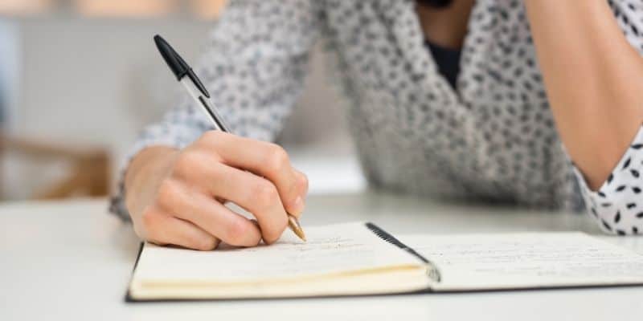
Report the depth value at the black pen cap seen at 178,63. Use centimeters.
61.8

